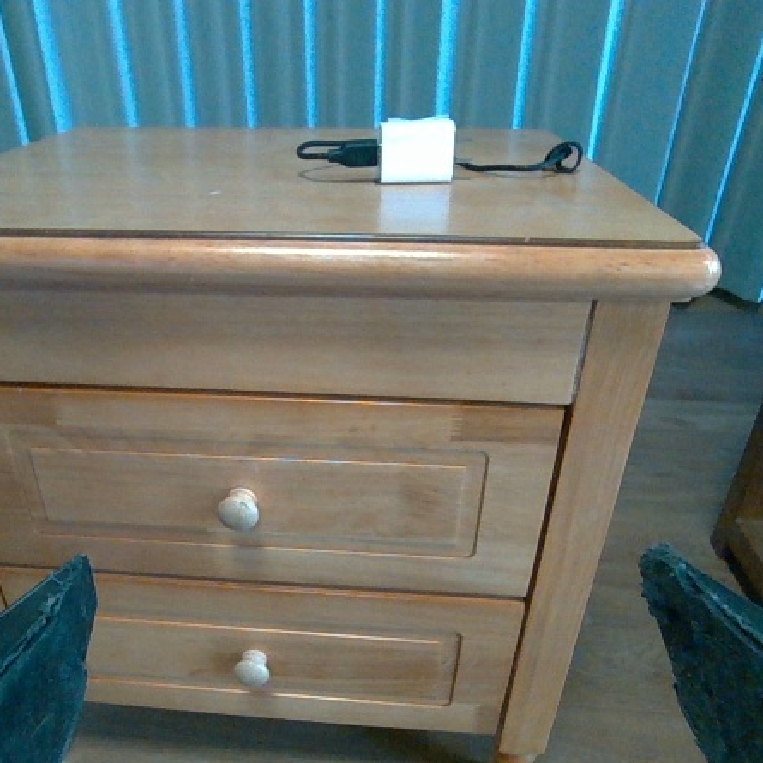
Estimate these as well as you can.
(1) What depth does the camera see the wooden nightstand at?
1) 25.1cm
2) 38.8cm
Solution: 2)
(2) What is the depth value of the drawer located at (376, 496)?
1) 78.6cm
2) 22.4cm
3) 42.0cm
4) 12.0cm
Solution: 3)
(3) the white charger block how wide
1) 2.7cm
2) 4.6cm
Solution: 2)
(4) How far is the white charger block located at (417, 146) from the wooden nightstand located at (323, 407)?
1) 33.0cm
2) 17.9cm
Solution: 2)
